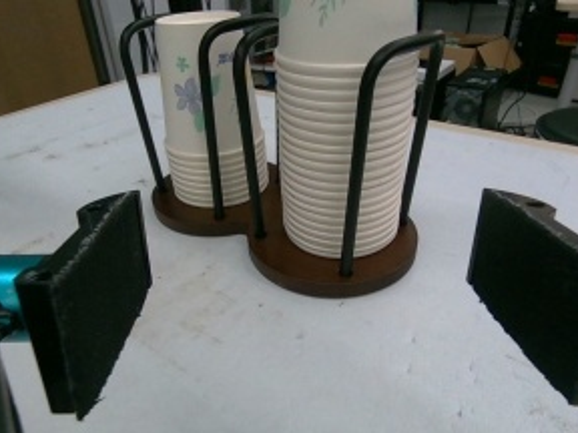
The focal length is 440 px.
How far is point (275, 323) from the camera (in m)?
0.226
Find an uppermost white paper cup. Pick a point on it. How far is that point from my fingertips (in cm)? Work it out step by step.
Where the fingertips would meet: at (308, 273), depth ≈ 11.2 cm
Uppermost white paper cup: at (332, 31), depth ≈ 18.3 cm
Ahead = object depth - fingertip depth = 18.3 - 11.2 = 7.1 cm
Right of the fingertips ≈ 1.6 cm
Down from the fingertips ≈ -9.7 cm
Distance = √(ahead² + right² + down²) = √(7.1² + 1.6² + (-9.7)²) = 12.1 cm
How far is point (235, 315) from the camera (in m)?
0.233
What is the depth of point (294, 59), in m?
0.198
